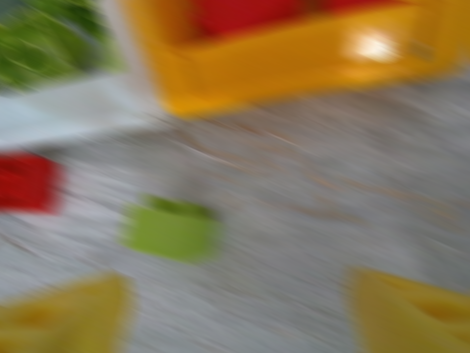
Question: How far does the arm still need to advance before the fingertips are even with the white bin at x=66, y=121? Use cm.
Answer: 6.9 cm.

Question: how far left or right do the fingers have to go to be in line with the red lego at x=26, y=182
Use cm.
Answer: Maybe 11.6 cm left.

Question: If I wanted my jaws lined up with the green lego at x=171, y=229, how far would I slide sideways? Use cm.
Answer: Probably 2.8 cm left.

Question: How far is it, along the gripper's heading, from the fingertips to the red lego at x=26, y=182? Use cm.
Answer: 7.0 cm in the pointing direction.

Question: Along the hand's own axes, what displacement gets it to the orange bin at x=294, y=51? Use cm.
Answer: The orange bin at x=294, y=51 is 2.1 cm right, 6.9 cm up and 4.8 cm forward.

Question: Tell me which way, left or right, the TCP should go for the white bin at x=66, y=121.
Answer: Left, no doubt.

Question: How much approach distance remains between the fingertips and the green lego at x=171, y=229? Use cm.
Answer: I'd say 3.1 cm.

